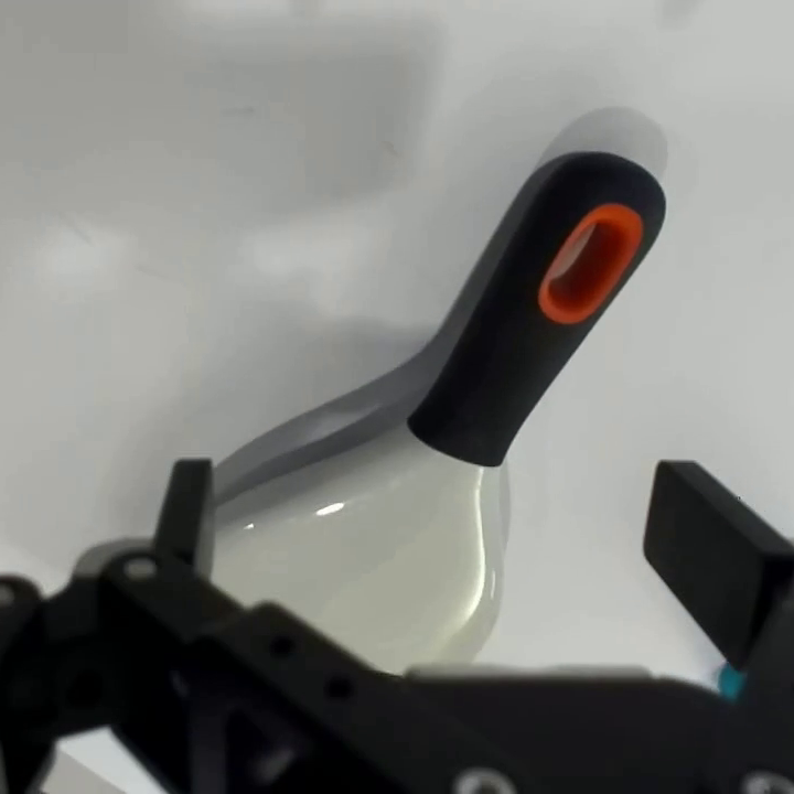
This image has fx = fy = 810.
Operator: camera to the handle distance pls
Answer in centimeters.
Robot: 21.9
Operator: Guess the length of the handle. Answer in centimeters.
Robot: 9.9
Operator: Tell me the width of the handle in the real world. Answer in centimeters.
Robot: 3.2
